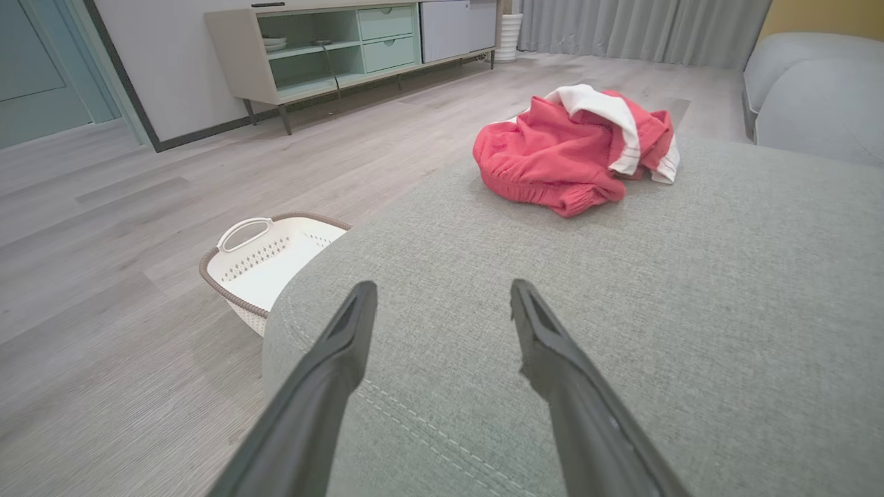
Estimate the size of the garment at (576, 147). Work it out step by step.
Real size ≈ 17.0 cm
Endpoints: (483, 179), (669, 117)
Apparent size = √((669 - 483)² + (179 - 117)²) = 196 px
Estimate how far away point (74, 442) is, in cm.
50.8
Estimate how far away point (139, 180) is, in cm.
126.0
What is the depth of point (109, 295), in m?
0.770
